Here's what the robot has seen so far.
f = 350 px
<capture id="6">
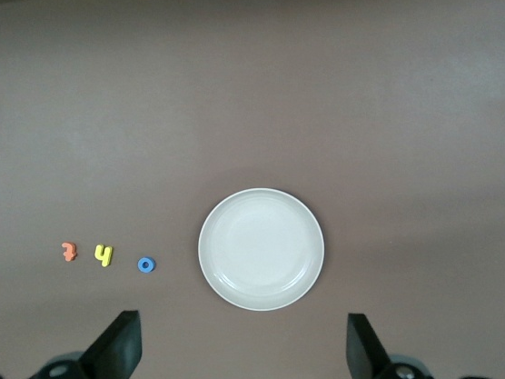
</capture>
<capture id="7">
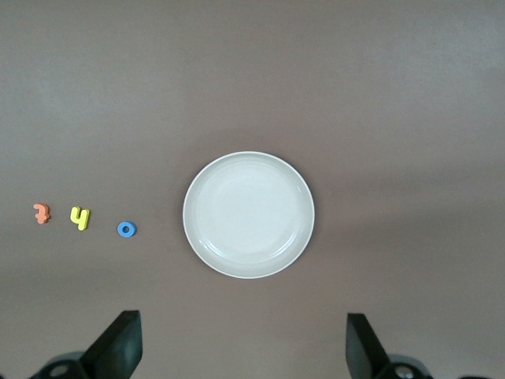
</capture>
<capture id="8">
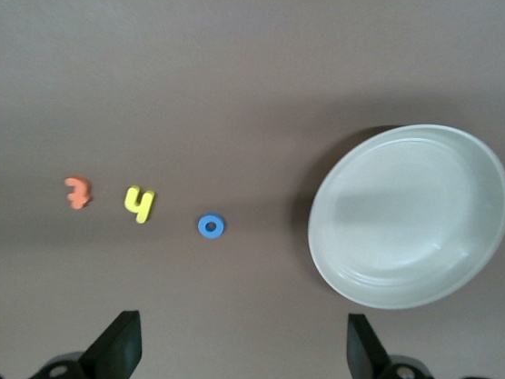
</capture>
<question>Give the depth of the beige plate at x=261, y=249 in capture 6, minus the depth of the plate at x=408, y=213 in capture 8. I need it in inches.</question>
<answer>8.5 inches</answer>
